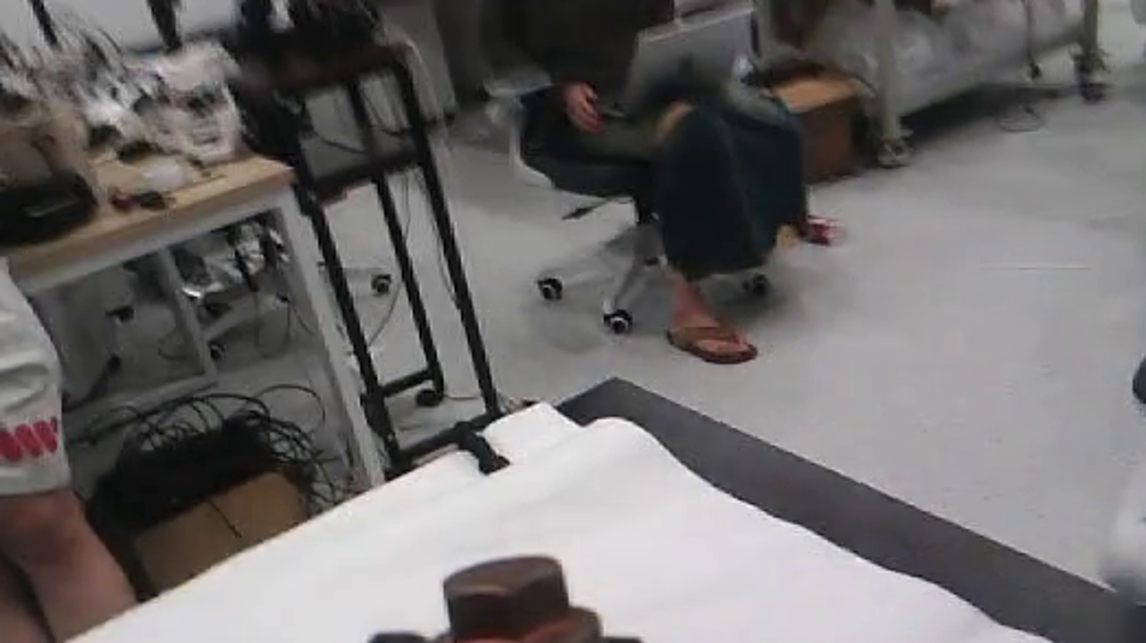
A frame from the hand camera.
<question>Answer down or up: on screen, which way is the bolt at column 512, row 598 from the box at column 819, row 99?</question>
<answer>down</answer>
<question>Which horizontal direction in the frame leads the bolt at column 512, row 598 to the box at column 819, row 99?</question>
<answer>right</answer>
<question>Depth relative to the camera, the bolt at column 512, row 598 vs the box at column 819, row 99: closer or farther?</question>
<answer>closer</answer>
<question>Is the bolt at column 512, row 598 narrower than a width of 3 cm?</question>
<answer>yes</answer>
